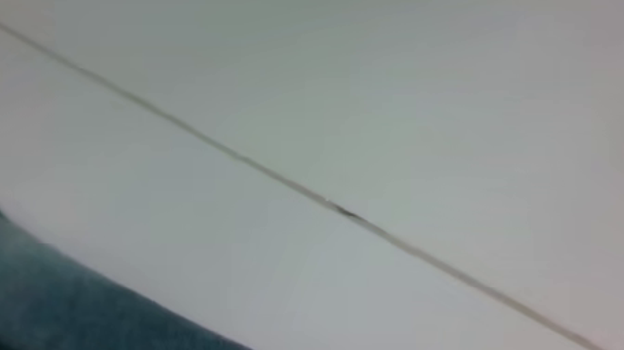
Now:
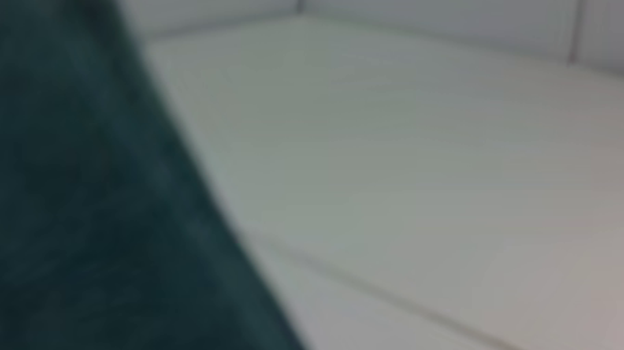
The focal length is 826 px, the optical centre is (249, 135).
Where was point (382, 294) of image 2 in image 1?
[69, 74]
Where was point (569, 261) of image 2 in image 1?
[248, 40]
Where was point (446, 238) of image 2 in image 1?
[149, 21]
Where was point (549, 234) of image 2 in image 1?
[243, 15]
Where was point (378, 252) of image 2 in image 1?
[81, 34]
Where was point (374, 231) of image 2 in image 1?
[85, 15]
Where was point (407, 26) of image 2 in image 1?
out of view
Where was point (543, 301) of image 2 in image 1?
[208, 76]
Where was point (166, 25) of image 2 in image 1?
out of view
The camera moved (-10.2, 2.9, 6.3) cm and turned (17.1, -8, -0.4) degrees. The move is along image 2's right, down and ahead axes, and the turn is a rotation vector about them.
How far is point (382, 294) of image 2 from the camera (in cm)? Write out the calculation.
In image 1: (69, 74)
Lens distortion: small
With the camera's turn undone = (69, 74) rotated by (-17.1, 8, 0.4) degrees = (185, 322)
Parallax in x = 185 - 382 = -197 px
Pixels from centre = 185 - 249 = -64 px
Depth = (focal length × move right - pixels from centre × move ahead) / parallax = (826 × (-10.2) - (-64) × 6.3) / (-197) = (-8425.2 - (-403.2)) / (-197) = -8022 / (-197) = 40.7 cm
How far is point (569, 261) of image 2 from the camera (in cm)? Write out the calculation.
In image 1: (248, 40)
Lens distortion: small
With the camera's turn undone = (248, 40) rotated by (-17.1, 8, 0.4) degrees = (365, 290)
Parallax in x = 365 - 569 = -204 px
Pixels from centre = 365 - 249 = 116 px
Depth = (focal length × move right - pixels from centre × move ahead) / parallax = (826 × (-10.2) - 116 × 6.3) / (-204) = (-8425.2 - 730.8) / (-204) = -9156 / (-204) = 44.9 cm
